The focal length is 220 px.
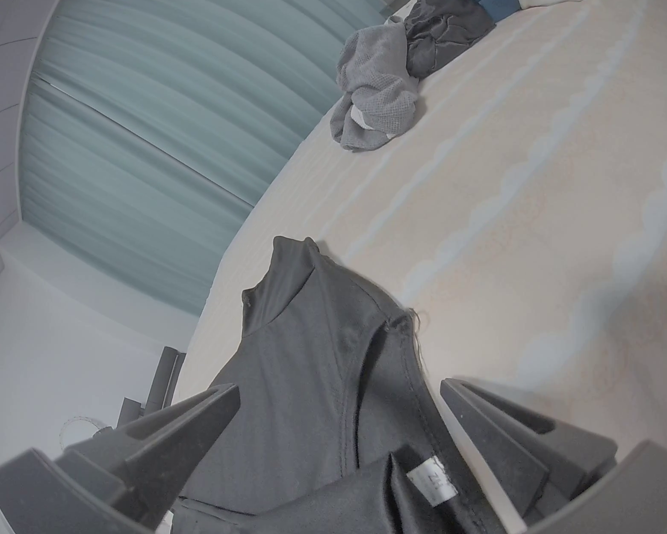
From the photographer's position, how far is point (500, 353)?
0.077 meters

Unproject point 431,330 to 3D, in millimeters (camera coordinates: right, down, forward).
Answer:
(52, 33, 109)

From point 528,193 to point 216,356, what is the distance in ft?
1.712

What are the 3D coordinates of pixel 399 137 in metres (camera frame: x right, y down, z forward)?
(0.078, -0.154, 0.237)

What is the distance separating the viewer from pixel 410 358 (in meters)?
0.107

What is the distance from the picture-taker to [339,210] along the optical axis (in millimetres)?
264

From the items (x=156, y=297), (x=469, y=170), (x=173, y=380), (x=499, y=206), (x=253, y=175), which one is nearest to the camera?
(x=499, y=206)

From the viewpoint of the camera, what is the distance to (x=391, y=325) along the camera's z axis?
0.122 m

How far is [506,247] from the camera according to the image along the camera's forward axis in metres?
0.095

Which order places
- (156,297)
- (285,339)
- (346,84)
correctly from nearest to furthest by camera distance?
1. (285,339)
2. (346,84)
3. (156,297)

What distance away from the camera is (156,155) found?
118.9 cm

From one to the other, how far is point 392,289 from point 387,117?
0.206 m

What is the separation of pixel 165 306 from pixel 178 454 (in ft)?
9.580

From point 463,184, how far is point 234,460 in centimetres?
33.6

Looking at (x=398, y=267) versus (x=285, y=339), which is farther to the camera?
(x=285, y=339)

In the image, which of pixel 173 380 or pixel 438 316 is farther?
pixel 173 380

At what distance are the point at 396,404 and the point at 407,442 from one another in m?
0.020

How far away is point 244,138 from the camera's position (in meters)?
1.237

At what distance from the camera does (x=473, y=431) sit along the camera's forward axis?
2.31 inches

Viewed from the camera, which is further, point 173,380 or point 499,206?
point 173,380

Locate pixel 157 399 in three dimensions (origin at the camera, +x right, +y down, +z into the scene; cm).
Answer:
(-162.3, 119.9, 149.7)

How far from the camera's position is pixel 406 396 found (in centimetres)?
9.7

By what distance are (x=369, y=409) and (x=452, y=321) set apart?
66 mm
